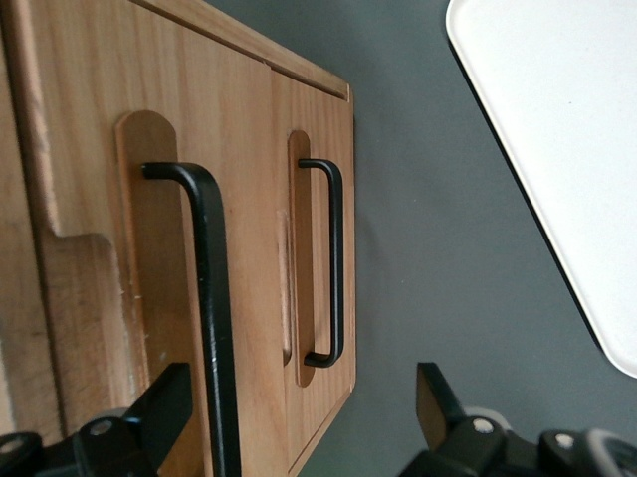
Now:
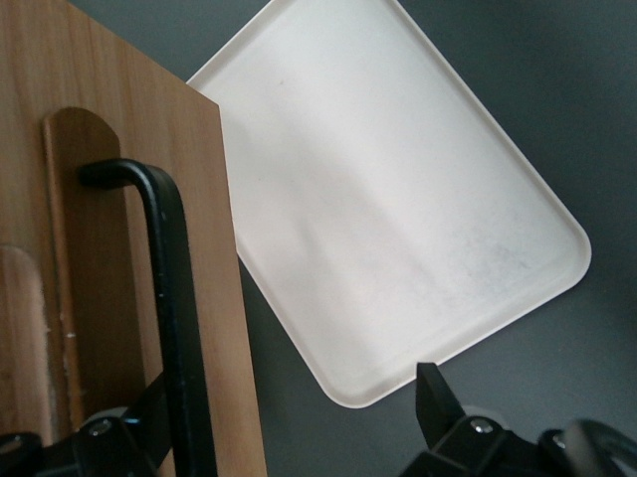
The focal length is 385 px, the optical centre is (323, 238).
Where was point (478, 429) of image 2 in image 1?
on the gripper
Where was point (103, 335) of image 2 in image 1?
moved
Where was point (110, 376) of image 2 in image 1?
moved
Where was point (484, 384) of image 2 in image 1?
out of view
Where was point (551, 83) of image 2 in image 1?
out of view
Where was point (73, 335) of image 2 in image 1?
moved
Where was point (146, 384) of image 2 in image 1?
moved
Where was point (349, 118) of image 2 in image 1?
out of view
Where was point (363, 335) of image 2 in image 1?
out of view
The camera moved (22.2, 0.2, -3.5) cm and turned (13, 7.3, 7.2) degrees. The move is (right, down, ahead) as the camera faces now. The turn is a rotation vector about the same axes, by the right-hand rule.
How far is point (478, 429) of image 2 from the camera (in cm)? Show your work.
Same point in image 1: it moves with the camera, so can't triangulate
Depth ~ 9.3 cm
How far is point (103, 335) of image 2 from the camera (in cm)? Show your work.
Same point in image 1: it moved, so can't triangulate
Depth ~ 13.1 cm
